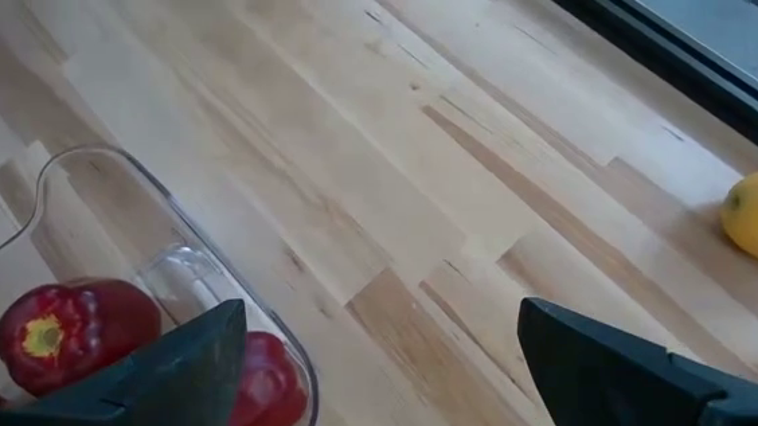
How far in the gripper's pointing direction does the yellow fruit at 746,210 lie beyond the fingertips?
5.7 inches

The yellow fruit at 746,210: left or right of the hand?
right

